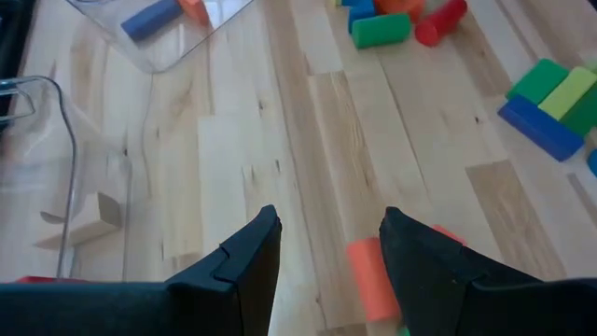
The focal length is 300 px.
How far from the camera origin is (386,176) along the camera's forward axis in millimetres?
299

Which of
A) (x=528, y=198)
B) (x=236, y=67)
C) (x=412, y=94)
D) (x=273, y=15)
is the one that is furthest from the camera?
(x=273, y=15)

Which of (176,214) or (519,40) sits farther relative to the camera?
(519,40)

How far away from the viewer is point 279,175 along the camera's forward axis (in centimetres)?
30.6

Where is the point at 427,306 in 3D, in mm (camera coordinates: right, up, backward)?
(31, -33, -73)

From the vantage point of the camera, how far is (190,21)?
39.9cm

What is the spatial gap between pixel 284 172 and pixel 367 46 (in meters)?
0.184

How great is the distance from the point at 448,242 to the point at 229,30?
39.5 centimetres

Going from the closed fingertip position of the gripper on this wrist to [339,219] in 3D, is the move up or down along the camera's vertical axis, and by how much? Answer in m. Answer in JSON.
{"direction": "down", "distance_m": 0.027}

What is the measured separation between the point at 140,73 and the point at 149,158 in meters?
0.123

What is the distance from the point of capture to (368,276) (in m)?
0.238

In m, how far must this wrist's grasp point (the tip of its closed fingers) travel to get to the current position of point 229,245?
0.044

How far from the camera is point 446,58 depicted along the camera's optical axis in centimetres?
35.1

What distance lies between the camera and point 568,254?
0.260m

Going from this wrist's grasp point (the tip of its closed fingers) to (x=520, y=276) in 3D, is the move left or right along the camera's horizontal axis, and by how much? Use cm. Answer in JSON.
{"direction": "right", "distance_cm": 3.4}

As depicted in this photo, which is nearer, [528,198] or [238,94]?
[528,198]

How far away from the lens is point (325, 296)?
0.260 meters

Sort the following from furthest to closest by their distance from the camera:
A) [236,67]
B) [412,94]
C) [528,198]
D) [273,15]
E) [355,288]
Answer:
[273,15] > [236,67] > [412,94] > [528,198] > [355,288]

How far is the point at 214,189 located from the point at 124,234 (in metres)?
0.095

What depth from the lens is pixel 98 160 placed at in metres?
0.326

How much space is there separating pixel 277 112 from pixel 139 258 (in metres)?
0.201

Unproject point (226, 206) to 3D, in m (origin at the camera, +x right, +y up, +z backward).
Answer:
(-0.074, -0.035, -0.296)

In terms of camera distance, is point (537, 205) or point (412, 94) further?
point (412, 94)

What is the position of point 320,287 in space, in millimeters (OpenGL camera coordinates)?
(16, -101, -263)

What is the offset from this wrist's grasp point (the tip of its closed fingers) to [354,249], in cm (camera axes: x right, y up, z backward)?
(3.4, -4.6, -13.9)

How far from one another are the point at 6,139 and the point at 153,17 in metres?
0.223

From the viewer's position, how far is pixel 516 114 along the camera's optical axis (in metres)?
0.300
